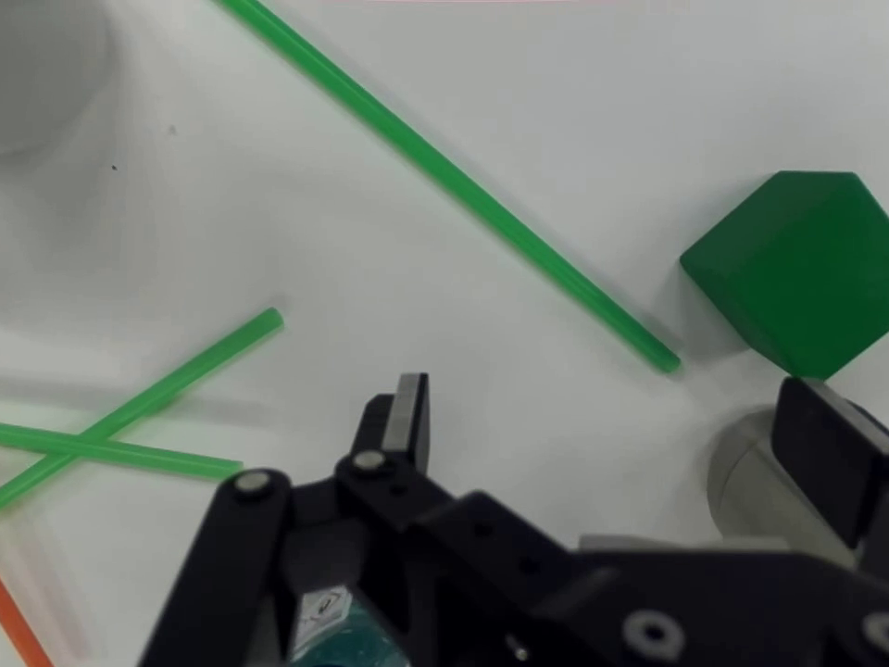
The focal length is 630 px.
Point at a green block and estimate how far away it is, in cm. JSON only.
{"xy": [805, 267], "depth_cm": 19.8}
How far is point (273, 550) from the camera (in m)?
0.094
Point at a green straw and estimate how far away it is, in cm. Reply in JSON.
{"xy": [282, 38], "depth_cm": 22.5}
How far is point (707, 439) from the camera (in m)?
0.266
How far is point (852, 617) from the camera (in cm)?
7.1
